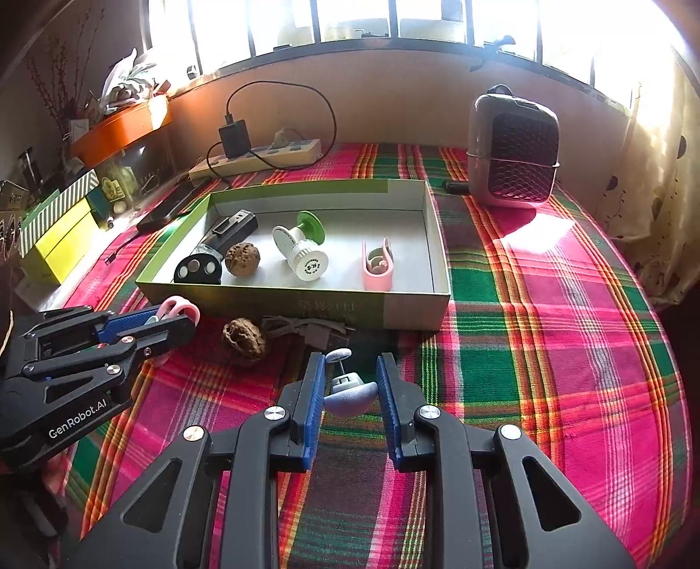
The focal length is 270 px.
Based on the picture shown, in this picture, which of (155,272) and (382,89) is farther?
(382,89)

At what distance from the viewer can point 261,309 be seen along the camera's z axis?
0.555ft

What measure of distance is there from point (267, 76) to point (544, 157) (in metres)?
0.494

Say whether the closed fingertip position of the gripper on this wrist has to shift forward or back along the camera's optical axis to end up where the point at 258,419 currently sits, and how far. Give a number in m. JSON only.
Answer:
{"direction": "back", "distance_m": 0.056}

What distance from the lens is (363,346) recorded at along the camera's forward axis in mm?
163

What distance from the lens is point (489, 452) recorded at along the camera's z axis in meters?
0.062

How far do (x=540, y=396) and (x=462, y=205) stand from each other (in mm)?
220

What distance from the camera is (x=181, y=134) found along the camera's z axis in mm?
472

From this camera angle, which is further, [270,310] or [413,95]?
[413,95]

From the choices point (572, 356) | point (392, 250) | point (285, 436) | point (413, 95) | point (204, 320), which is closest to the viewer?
point (285, 436)

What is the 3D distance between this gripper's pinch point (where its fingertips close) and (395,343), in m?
0.043

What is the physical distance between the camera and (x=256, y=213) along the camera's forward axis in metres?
0.283

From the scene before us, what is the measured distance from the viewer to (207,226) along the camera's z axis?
0.270 metres

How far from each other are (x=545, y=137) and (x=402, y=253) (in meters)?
0.214

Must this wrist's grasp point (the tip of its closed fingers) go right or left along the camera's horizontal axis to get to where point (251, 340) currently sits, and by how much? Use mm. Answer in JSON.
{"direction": "left", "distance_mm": 56}

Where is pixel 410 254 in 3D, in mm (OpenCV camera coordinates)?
(51, -33, 216)

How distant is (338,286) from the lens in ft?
0.651

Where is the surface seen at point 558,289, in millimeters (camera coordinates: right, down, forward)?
(179, -4, 178)

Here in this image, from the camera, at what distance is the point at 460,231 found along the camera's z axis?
0.237 meters

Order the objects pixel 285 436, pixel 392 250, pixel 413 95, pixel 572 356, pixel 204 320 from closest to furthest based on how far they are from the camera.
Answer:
pixel 285 436 < pixel 572 356 < pixel 204 320 < pixel 392 250 < pixel 413 95

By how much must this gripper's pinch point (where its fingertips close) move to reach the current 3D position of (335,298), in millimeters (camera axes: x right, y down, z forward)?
(-8, -34, 23)

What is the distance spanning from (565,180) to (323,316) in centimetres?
59.8

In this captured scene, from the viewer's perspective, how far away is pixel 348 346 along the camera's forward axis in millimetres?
164

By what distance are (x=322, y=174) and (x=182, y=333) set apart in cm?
29.9

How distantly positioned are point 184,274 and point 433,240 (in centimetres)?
20.5

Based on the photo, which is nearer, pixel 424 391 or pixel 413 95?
pixel 424 391

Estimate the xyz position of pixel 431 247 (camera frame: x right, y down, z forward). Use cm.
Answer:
(6.8, -3.8, 21.0)
